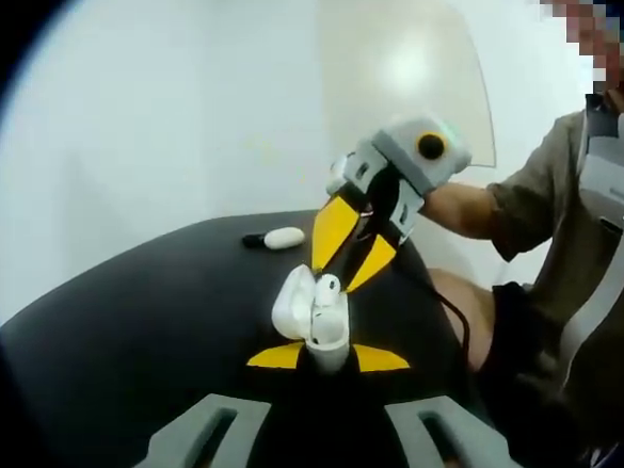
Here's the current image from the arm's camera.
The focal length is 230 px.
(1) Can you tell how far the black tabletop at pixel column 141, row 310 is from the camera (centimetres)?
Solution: In camera coordinates, the black tabletop at pixel column 141, row 310 has a depth of 18 centimetres.
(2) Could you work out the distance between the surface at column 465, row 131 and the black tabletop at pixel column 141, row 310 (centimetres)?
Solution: The straight-line distance between the surface at column 465, row 131 and the black tabletop at pixel column 141, row 310 is 90 centimetres.
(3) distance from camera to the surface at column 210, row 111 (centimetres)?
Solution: The surface at column 210, row 111 is at a depth of 77 centimetres.
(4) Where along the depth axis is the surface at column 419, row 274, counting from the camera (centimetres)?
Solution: The distance between the lens and the surface at column 419, row 274 is 21 centimetres.
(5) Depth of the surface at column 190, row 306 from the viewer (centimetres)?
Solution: In camera coordinates, the surface at column 190, row 306 has a depth of 19 centimetres.
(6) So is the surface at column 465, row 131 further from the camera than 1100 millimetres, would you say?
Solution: nope
